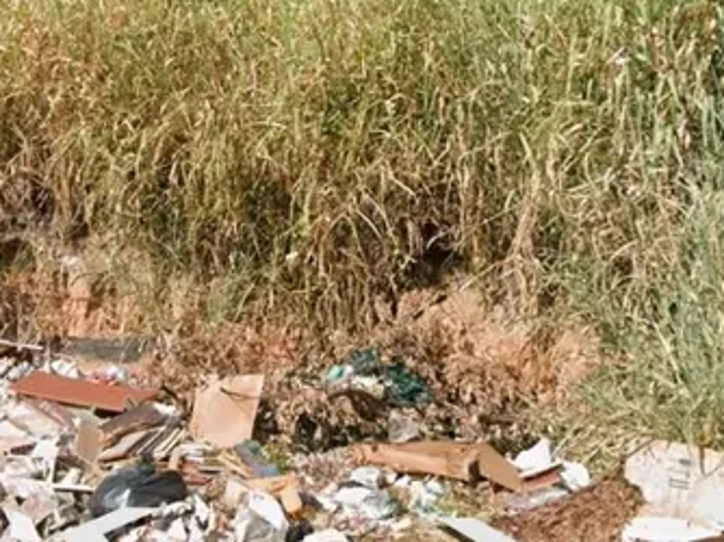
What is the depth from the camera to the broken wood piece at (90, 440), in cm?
371.1
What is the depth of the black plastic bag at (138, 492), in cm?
326.4
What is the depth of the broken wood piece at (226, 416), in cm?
381.2
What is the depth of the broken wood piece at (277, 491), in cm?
332.2
